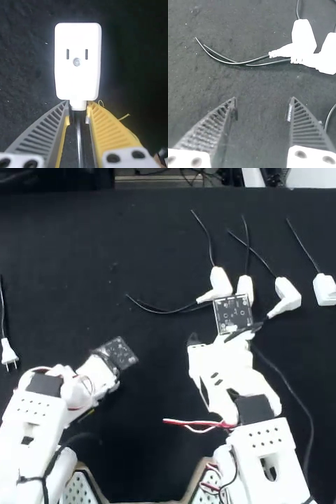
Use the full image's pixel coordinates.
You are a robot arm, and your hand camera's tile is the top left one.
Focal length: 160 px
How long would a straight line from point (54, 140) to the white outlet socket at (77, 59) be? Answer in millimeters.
53
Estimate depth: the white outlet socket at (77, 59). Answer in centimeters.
10.8
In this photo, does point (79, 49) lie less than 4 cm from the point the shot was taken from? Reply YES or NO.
NO.
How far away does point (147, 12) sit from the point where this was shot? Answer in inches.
4.5
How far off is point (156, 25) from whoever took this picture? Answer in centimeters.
11.6
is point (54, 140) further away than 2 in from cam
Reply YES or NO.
YES.
